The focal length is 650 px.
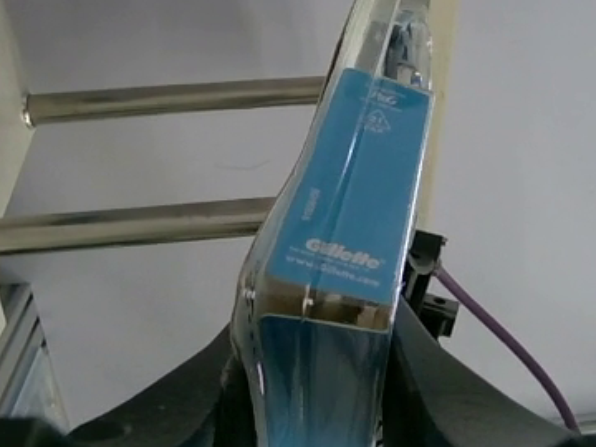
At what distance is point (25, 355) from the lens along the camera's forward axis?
25.83 inches

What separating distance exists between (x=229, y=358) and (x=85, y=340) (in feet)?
2.233

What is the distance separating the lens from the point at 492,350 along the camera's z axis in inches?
31.97

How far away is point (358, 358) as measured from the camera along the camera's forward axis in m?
0.118

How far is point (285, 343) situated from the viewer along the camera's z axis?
11.7 centimetres

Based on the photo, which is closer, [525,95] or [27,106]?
[27,106]

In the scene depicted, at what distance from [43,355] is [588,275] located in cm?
63.6

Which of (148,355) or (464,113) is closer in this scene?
(464,113)

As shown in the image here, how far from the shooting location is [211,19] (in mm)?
597

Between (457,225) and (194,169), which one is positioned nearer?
(194,169)

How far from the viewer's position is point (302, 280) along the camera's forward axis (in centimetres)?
11.5

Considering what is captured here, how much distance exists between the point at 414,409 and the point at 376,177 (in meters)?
0.061

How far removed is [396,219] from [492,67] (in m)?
0.558

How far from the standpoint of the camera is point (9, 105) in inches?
19.51

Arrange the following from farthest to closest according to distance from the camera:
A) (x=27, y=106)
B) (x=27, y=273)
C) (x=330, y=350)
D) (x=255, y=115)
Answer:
(x=27, y=273)
(x=255, y=115)
(x=27, y=106)
(x=330, y=350)

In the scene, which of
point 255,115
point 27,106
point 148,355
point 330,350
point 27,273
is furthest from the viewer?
point 148,355

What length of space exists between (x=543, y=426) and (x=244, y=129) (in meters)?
0.589

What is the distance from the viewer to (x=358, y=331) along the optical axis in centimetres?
11.6

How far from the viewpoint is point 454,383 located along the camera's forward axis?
0.091 m

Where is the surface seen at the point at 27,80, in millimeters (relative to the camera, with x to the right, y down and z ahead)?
(-222, -118, 543)

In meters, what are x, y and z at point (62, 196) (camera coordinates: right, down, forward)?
(-0.233, -0.027, 0.654)

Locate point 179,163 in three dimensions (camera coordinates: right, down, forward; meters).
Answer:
(-0.117, -0.060, 0.654)

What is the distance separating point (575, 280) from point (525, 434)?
76.9 centimetres
